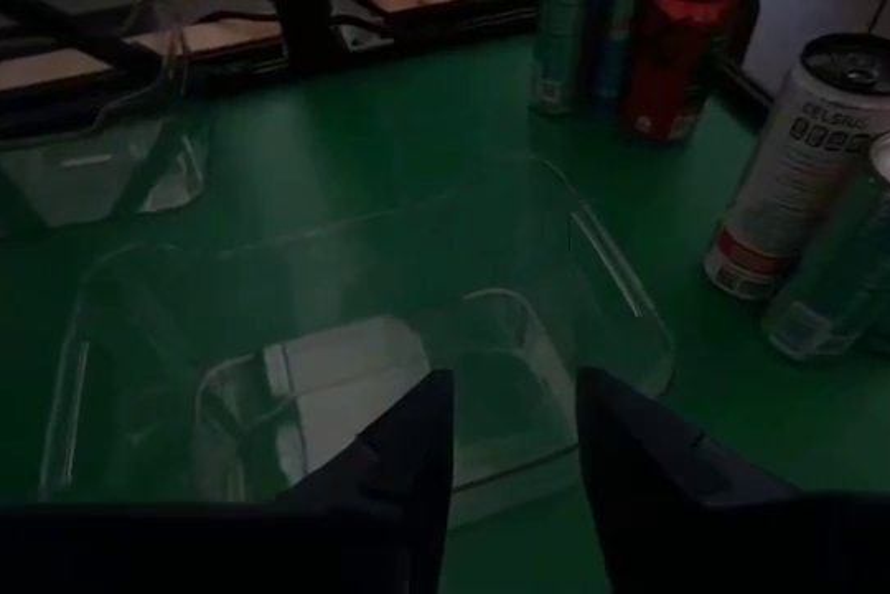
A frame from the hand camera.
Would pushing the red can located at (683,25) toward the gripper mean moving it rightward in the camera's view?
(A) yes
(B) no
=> (B) no
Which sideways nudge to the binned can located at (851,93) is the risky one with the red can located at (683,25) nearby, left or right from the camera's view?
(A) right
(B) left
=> (B) left
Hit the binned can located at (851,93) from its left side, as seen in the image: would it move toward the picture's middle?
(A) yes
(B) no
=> (B) no
